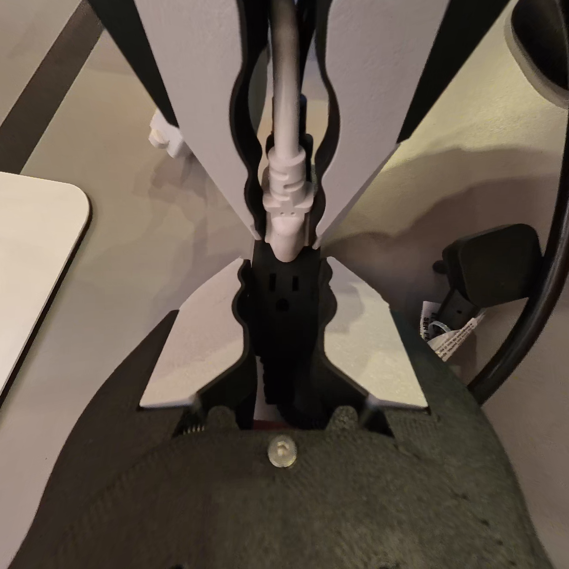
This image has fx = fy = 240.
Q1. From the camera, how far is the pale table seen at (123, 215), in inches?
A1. 7.1 inches

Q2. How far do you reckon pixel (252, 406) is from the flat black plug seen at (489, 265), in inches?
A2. 5.4 inches

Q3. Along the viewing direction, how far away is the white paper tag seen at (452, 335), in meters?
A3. 0.114 meters

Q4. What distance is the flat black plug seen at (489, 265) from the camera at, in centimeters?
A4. 10.4 centimeters

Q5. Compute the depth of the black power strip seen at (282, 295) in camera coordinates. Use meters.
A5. 0.130 meters

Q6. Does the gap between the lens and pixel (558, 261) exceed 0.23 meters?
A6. no

